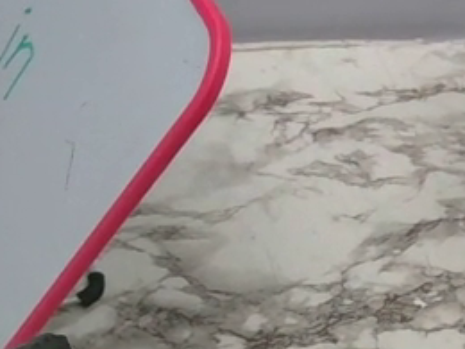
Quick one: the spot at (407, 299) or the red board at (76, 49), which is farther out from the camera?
the spot at (407, 299)

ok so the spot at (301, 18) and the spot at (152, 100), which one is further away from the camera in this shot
the spot at (301, 18)

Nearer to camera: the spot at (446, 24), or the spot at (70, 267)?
the spot at (70, 267)

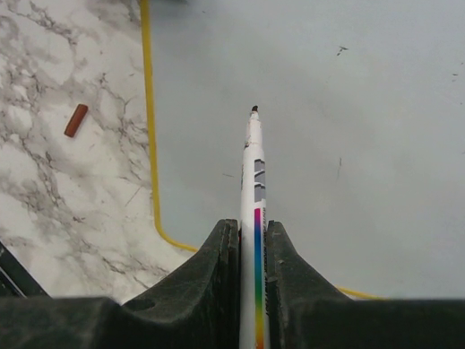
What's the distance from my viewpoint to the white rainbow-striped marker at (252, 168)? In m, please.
0.163 m

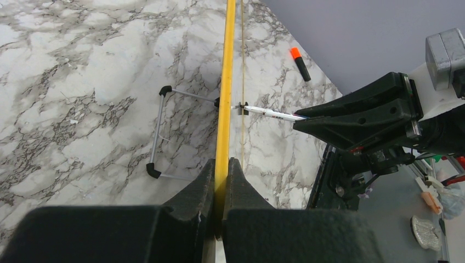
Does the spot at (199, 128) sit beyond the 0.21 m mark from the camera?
yes

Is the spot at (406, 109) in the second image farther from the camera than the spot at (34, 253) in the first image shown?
no

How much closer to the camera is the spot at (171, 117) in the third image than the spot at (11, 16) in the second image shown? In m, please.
0.164 m

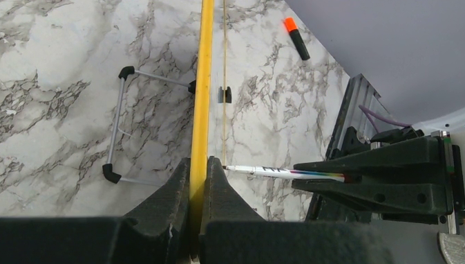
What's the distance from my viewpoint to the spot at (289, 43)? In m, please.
0.680 m

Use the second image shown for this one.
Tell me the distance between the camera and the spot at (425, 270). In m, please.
0.327 m

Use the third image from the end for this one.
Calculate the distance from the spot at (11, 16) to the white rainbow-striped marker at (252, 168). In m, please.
0.538 m

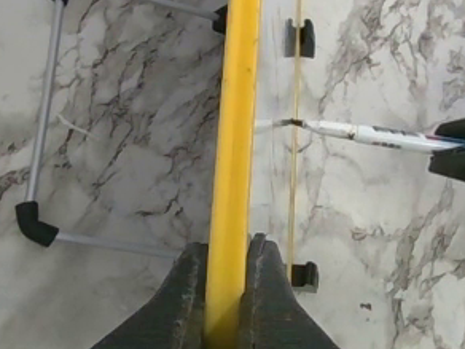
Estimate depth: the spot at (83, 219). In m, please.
0.364 m

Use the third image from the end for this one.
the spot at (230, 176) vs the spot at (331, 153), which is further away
the spot at (331, 153)

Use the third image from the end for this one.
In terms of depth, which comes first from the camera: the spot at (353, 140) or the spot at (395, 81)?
the spot at (395, 81)

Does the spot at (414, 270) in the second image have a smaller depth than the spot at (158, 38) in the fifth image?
yes

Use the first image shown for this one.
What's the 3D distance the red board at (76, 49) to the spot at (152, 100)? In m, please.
0.074 m

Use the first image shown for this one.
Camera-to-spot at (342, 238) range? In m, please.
0.548 m

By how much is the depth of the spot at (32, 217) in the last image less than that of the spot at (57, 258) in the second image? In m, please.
0.098 m

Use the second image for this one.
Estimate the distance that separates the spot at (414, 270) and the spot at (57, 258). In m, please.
0.370 m

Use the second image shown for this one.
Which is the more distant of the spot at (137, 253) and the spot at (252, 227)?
the spot at (137, 253)

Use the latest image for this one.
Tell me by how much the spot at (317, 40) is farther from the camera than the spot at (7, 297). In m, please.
0.160 m

